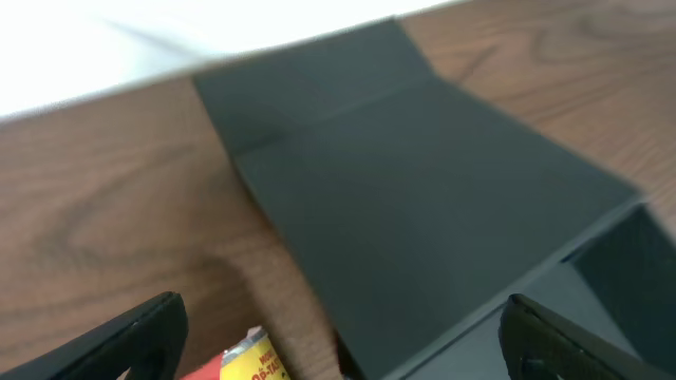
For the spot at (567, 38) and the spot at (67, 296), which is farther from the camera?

spot at (567, 38)

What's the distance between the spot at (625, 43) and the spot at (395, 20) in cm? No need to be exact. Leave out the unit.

28

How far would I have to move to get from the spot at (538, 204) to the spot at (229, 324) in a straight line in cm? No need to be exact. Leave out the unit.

20

